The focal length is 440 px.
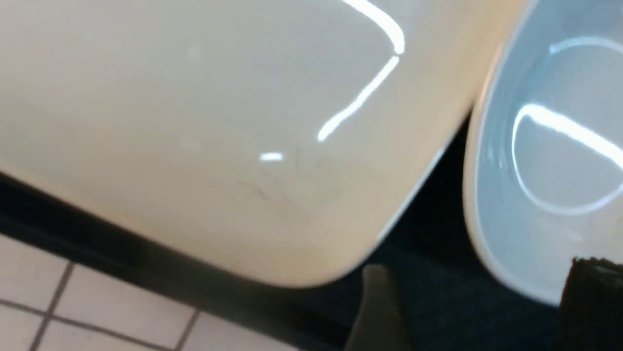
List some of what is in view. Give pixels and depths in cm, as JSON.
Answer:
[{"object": "tray", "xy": [437, 292], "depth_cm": 19.1}, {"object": "dish", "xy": [535, 170], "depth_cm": 19.0}]

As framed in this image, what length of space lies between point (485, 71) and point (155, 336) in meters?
0.156

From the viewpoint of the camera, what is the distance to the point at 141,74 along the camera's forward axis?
0.482 feet

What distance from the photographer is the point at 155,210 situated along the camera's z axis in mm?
156

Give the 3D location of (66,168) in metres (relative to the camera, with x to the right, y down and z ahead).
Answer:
(-0.084, -0.005, 0.147)

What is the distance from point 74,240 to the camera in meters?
0.151

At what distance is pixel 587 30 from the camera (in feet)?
0.586

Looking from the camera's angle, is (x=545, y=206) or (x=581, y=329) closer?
(x=581, y=329)

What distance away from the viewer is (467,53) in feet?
0.546

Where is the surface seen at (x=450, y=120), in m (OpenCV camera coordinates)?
(0.048, -0.023, 0.163)

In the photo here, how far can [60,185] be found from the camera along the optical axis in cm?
14.8

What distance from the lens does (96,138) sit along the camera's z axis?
0.148 m

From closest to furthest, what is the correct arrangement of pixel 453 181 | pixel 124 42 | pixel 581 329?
pixel 581 329 < pixel 124 42 < pixel 453 181

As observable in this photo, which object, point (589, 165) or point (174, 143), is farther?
point (589, 165)

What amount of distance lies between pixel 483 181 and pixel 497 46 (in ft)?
0.160

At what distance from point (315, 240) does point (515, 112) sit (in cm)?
9.6

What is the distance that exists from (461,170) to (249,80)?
0.301ft

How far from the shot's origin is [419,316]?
19.3 centimetres
